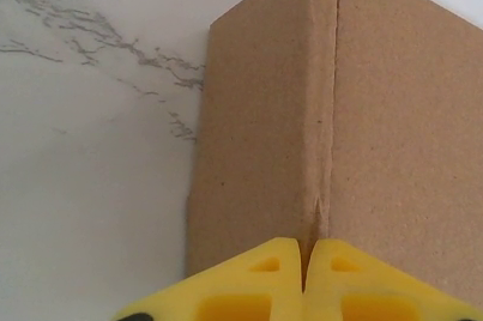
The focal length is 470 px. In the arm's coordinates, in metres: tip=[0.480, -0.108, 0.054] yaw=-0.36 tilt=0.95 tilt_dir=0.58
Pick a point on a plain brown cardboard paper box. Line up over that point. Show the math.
Plain brown cardboard paper box: pixel (368, 120)
Spot straight below the gripper: (219, 255)
Offset right in the picture ≈ 0.015 m
Offset up in the picture ≈ 0.032 m
Picture right, in the arm's axes = (cos(yaw), sin(yaw)) = (cos(-0.36), sin(-0.36)) = (0.936, -0.352)
Picture up, in the arm's axes = (-sin(yaw), cos(yaw)) = (0.352, 0.936)
Move = offset right * picture right + offset up * picture up = 0.015 * (0.936, -0.352) + 0.032 * (0.352, 0.936) = (0.025, 0.025) m
Target = tip + move = (0.480, -0.108) + (0.025, 0.025) = (0.505, -0.083) m
Length of the move = sqrt(0.025^2 + 0.025^2) = 0.035 m
Lined up before the move (within 0.02 m)? 0.035 >= 0.02, so no
